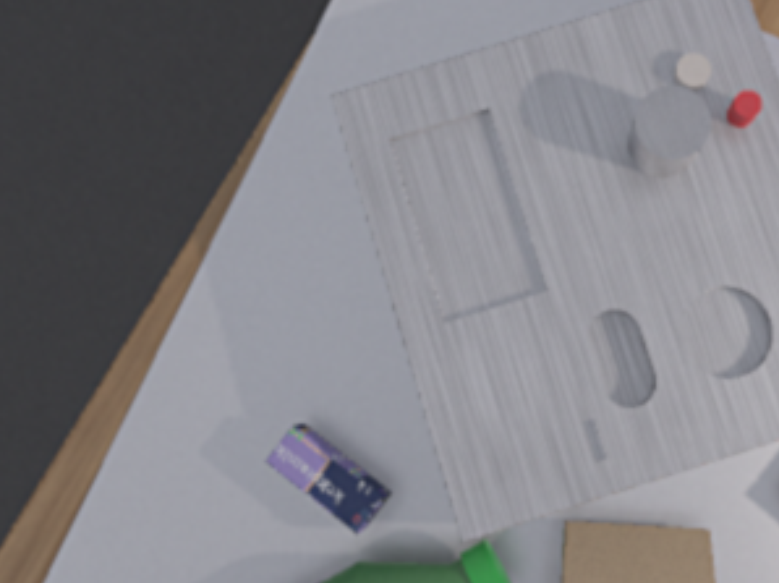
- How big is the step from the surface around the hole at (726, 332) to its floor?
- 0.9 cm.
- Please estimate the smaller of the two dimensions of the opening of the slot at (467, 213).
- 4.8 cm.
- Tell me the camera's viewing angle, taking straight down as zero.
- 9°.
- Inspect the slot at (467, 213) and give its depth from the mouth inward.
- 0.6 cm.
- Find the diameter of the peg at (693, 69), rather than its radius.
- 1.5 cm.
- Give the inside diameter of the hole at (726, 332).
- 4.0 cm.
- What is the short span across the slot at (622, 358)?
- 2.3 cm.
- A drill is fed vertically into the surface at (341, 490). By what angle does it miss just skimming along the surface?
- 90°.
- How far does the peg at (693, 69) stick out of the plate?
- 0.9 cm.
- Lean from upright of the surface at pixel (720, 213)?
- 90°.
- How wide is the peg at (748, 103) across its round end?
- 1.2 cm.
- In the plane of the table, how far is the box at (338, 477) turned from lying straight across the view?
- 38°.
